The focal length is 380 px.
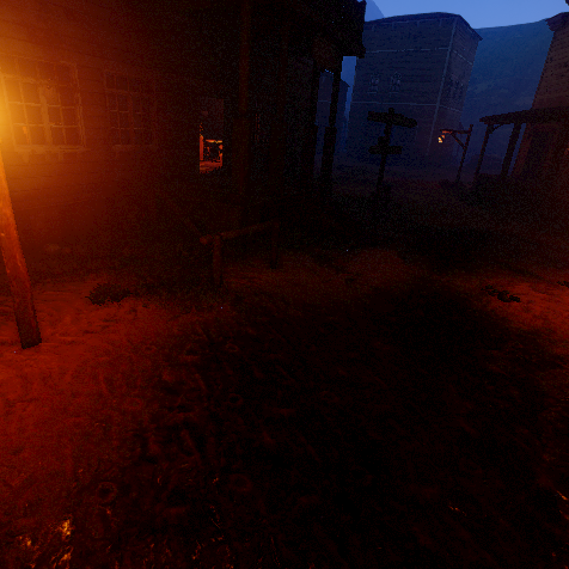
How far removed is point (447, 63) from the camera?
31.1 metres

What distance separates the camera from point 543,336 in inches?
225

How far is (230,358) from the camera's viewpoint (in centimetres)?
457

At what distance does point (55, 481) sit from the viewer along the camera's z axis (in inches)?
113

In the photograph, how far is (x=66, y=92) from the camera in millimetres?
7273

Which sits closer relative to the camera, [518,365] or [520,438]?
[520,438]

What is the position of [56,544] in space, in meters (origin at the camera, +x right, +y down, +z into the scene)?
(-1.48, 1.69, 2.43)

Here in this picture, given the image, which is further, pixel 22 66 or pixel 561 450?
pixel 22 66

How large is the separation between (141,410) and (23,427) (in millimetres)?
985

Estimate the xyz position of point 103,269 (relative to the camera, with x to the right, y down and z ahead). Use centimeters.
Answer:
(-324, -26, 680)

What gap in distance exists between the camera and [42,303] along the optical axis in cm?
548

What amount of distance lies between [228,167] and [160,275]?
6791 millimetres

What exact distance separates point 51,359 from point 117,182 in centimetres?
543

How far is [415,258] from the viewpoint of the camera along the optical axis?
352 inches

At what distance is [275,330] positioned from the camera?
206 inches

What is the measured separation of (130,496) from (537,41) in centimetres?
8094

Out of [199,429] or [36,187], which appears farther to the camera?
[36,187]

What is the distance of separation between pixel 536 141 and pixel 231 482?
22368mm

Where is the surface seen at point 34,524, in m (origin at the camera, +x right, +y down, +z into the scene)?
(-1.70, 1.63, 2.54)

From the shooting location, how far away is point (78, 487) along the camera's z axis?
2830mm

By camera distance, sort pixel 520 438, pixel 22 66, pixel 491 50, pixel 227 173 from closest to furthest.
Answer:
pixel 520 438, pixel 22 66, pixel 227 173, pixel 491 50

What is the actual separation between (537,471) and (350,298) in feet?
12.0

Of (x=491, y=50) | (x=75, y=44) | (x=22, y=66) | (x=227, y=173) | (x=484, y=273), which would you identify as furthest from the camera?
(x=491, y=50)
